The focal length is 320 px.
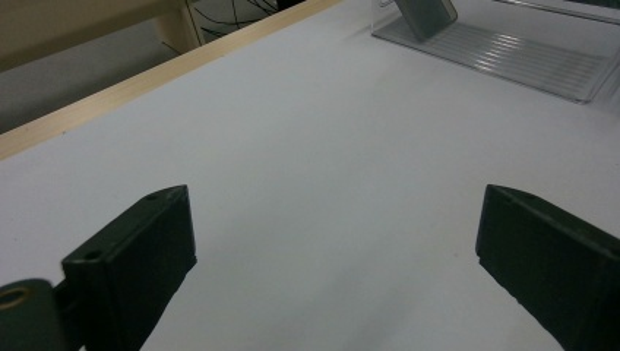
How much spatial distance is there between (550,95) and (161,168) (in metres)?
0.390

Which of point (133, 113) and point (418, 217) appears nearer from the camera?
point (418, 217)

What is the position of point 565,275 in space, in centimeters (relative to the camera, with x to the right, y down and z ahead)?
(5.8, 2.3, 7.2)

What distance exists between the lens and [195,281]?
20.6cm

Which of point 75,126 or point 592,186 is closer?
point 592,186

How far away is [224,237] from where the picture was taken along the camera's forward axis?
229 mm

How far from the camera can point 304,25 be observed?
481 mm

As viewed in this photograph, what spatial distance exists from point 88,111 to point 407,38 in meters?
0.414

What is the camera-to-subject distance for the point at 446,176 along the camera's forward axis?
257 millimetres

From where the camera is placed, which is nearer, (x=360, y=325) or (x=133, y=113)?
(x=360, y=325)

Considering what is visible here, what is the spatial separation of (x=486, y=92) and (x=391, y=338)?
277mm

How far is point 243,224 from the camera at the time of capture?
0.774 feet

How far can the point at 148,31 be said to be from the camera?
86.48 inches

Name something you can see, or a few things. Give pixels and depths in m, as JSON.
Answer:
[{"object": "plate", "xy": [427, 15], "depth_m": 0.416}, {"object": "tray", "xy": [512, 62], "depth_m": 0.369}]

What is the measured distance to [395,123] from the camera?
12.12 inches

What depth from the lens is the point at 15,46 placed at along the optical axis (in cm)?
117.9

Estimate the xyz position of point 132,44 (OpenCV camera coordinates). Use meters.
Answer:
(-1.165, -0.860, 2.060)

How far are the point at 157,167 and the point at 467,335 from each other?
0.267m
